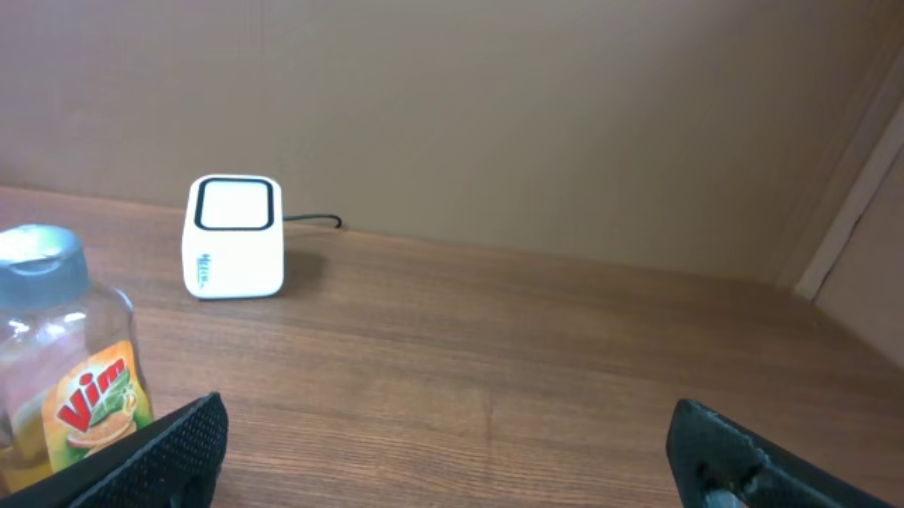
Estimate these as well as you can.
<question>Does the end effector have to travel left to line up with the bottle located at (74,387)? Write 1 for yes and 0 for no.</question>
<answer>1</answer>
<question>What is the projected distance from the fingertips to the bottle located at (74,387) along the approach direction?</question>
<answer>8.3 cm.</answer>
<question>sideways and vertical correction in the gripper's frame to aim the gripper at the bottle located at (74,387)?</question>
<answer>Left by 16.3 cm; down by 6.5 cm.</answer>
